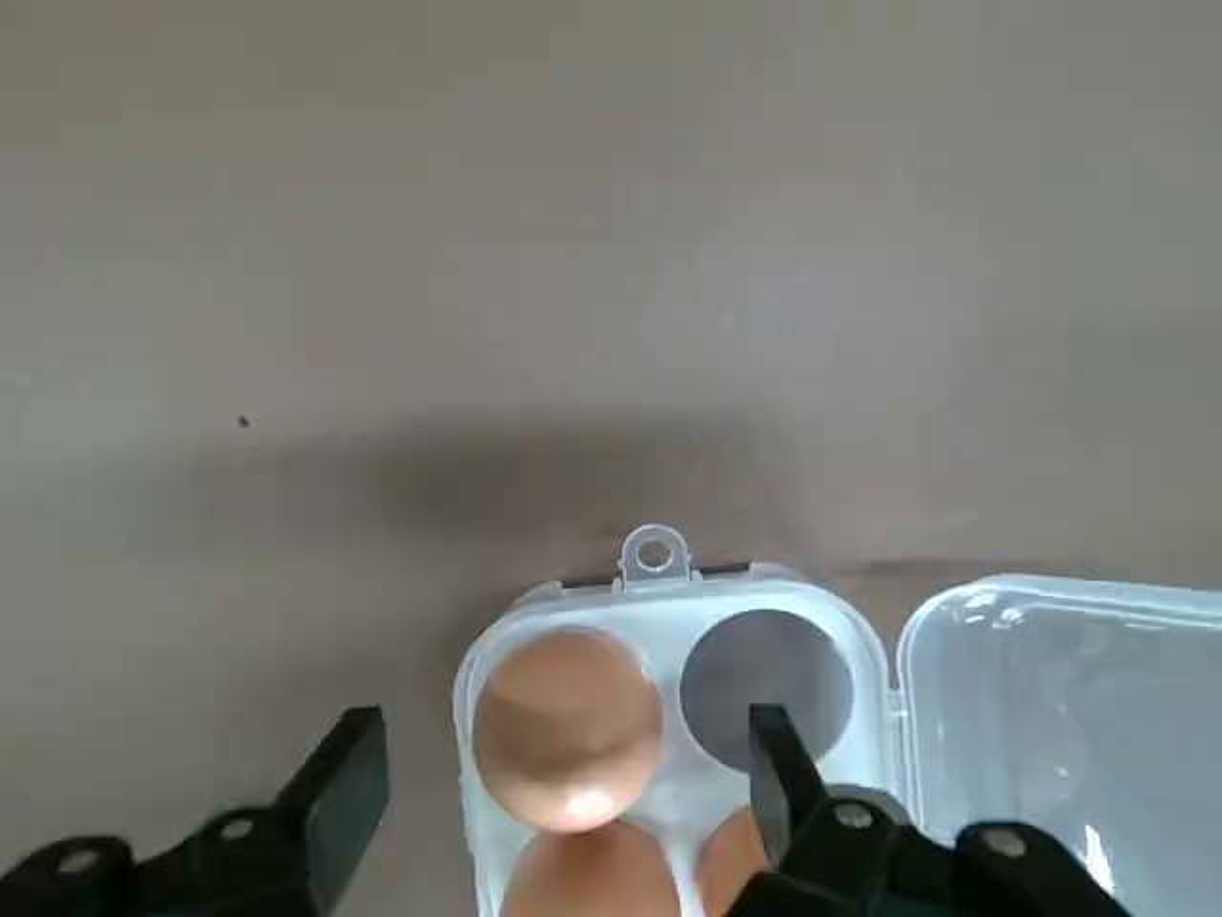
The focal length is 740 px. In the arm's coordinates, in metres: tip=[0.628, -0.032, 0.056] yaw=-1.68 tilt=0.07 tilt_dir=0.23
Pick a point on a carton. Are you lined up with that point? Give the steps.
Carton: at (671, 788)
Spot straight below the gripper: (573, 719)
Error right in the image ~ 0.021 m
Error up in the image ~ -0.028 m
Image right, in the arm's axes = (cos(yaw), sin(yaw)) = (cos(-1.68), sin(-1.68)) = (-0.109, -0.994)
Image up, in the arm's axes = (-sin(yaw), cos(yaw)) = (0.994, -0.109)
Move = error right * image right + error up * image up = 0.021 * (-0.109, -0.994) + (-0.028) * (0.994, -0.109) = (-0.030, -0.018) m
New position = tip + move = (0.628, -0.032) + (-0.030, -0.018) = (0.598, -0.050) m
Distance to move = sqrt((-0.030)**2 + (-0.018)**2) = 0.035 m
Lined up (within 0.02 m)? 0.035 >= 0.02, so no
